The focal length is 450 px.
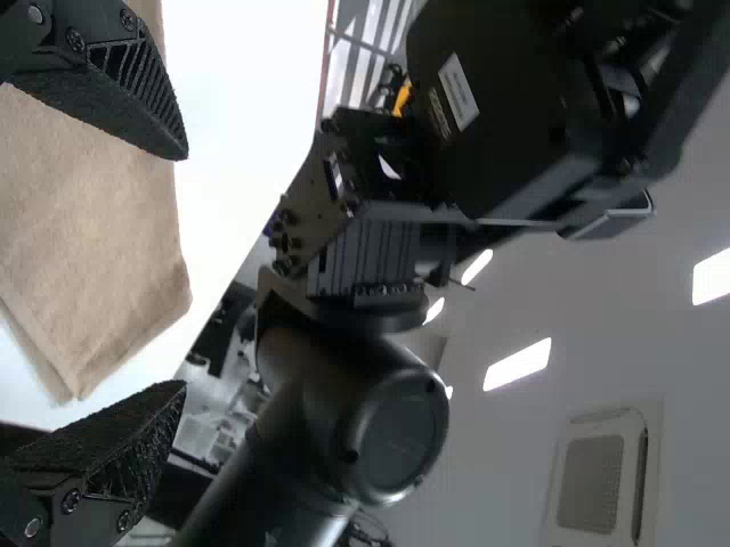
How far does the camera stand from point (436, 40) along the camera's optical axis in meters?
0.147

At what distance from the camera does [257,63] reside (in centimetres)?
49.0

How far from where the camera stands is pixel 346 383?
21.0cm

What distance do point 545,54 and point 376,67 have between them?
258.48 inches

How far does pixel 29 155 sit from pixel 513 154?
26.0 centimetres

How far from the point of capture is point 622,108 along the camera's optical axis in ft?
0.401

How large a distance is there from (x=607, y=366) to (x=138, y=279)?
3.215 m

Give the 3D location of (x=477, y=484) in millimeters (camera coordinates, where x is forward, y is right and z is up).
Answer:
(3935, 999, -1911)

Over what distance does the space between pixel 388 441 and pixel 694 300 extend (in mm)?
2938

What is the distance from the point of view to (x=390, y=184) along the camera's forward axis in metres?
0.161

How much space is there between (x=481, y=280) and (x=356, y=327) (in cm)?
671.7

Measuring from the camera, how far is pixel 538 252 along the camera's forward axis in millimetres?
5065

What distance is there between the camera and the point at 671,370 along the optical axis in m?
2.417

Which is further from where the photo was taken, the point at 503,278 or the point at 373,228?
the point at 503,278

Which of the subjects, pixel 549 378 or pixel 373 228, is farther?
pixel 549 378

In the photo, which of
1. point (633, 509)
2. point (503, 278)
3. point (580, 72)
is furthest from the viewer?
point (503, 278)

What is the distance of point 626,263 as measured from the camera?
3298mm

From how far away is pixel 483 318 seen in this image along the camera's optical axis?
5.872 meters

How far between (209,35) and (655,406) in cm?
281.8

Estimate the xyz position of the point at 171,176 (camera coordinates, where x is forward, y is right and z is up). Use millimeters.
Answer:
(401, -173, 84)

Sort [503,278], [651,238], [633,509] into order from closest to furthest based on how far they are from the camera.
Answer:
[633,509]
[651,238]
[503,278]

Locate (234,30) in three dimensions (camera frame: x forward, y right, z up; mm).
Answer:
(414, -121, 223)

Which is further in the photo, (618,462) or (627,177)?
(618,462)
